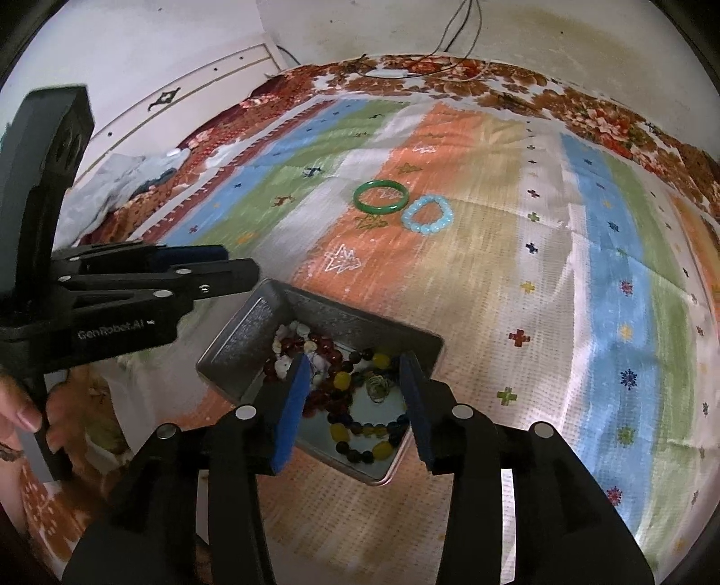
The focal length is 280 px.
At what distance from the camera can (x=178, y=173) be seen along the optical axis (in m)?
0.533

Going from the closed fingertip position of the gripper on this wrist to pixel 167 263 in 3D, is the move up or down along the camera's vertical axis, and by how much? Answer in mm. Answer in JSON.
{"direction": "up", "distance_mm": 56}

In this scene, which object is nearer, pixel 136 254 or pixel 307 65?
pixel 136 254

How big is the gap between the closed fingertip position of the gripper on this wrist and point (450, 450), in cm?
6.9

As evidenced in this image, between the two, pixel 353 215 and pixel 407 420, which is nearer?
pixel 407 420

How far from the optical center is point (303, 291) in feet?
0.629

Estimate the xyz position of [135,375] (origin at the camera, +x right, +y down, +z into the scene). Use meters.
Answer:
(-0.251, 0.090, 0.225)

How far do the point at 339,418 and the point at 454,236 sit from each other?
8.78 inches

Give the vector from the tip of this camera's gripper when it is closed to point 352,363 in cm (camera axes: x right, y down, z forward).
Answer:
(-0.7, 1.8, 8.7)

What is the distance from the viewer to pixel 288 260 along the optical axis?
0.984 feet

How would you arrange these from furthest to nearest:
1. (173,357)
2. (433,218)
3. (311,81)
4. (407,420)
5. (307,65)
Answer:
(307,65)
(311,81)
(433,218)
(173,357)
(407,420)

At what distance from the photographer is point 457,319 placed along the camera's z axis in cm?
23.4

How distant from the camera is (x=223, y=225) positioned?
36.7 cm

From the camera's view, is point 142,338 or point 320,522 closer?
point 142,338

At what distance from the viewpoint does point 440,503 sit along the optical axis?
0.141m

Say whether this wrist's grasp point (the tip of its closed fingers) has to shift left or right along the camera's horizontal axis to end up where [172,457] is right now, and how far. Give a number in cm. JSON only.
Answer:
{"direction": "left", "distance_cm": 5.2}

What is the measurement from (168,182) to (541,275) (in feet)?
2.454

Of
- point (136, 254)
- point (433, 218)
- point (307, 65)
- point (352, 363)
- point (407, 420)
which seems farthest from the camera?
point (307, 65)

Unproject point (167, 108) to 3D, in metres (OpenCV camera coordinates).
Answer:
(-0.670, -0.652, 0.622)

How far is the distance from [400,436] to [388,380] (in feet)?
0.146

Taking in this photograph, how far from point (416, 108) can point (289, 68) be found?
85.7cm

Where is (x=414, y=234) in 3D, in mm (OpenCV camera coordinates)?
(62, -68, 303)

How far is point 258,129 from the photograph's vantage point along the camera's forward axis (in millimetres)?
608

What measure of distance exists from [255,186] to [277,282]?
301 mm

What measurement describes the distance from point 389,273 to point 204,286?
0.628 feet

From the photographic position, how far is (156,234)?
0.391 metres

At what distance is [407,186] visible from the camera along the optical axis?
360 mm
